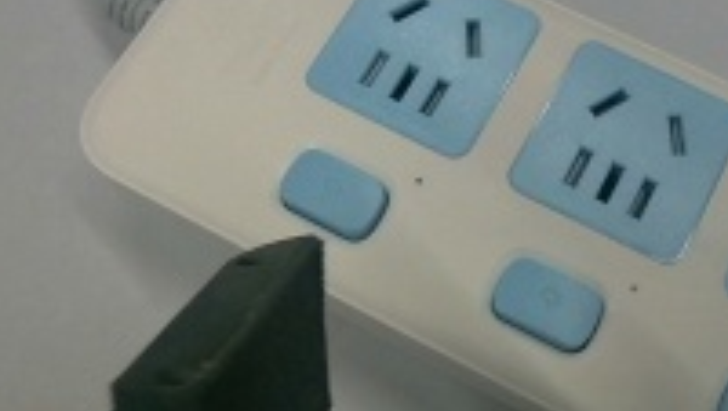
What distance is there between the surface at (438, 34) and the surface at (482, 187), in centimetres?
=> 3.2 cm
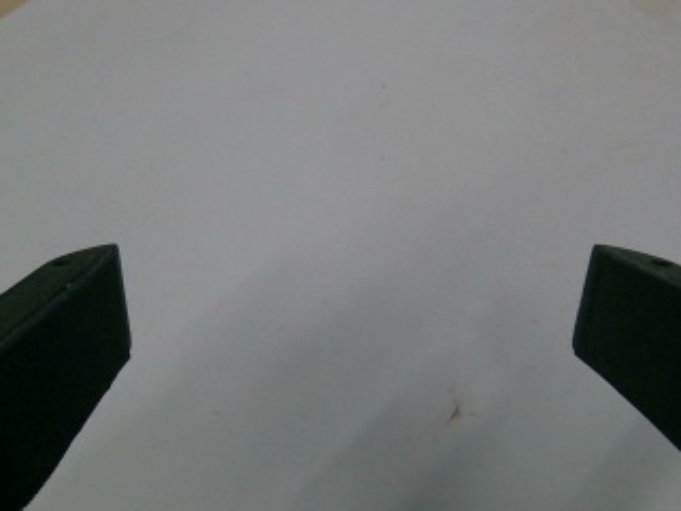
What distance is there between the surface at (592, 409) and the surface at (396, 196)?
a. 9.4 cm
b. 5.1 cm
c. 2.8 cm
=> a. 9.4 cm
